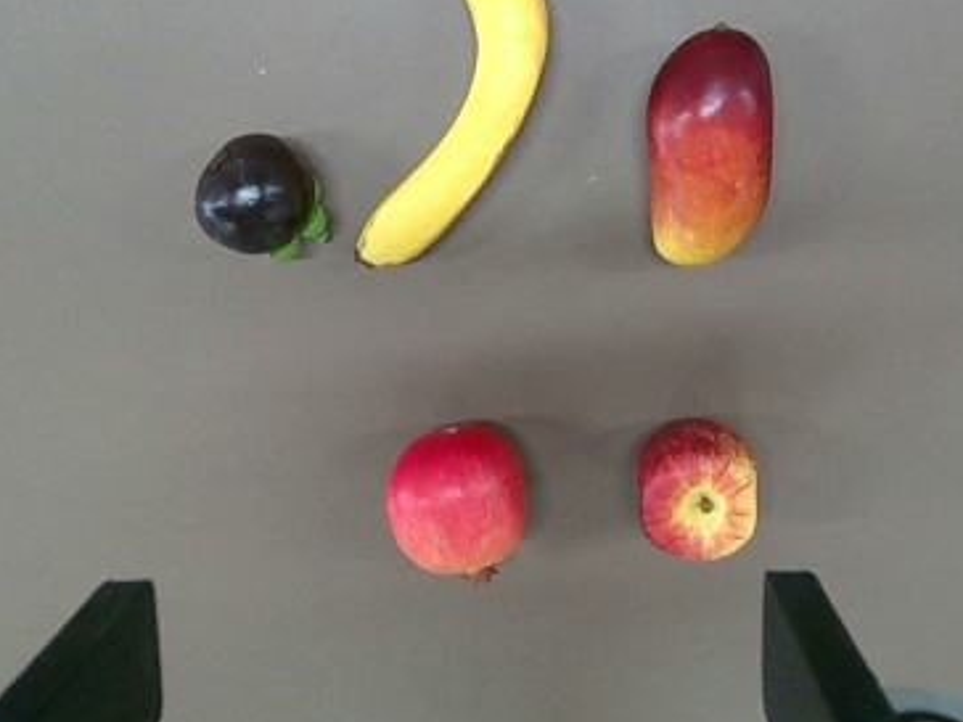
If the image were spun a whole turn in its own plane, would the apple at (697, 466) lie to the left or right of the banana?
right
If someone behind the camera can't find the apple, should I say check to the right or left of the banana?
right
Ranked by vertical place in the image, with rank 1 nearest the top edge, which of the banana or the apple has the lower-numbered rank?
the banana
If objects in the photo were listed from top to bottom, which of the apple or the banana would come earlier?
the banana
